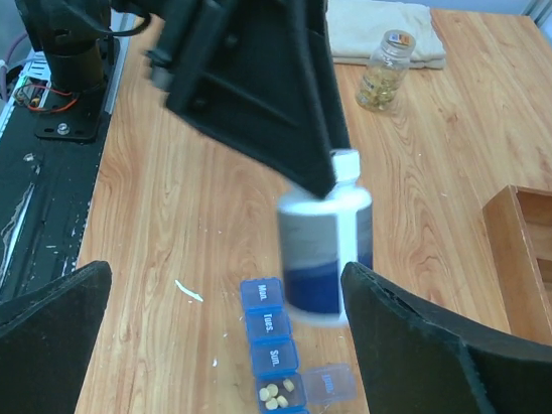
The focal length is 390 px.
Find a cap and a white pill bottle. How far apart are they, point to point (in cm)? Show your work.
Cap: pixel (347, 160), depth ~ 17.9 cm
White pill bottle: pixel (323, 234), depth ~ 17.8 cm
Difference across the image ~ 3.5 cm
Depth difference = 17.9 - 17.8 = 0.1 cm
Distance = sqrt(difference across the image**2 + depth difference**2) = sqrt(3.5**2 + 0.1**2) = 3.5 cm
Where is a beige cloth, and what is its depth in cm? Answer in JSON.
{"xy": [358, 21], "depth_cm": 61.0}
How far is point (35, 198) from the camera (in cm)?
41.0
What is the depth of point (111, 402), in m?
0.317
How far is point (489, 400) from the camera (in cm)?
6.2
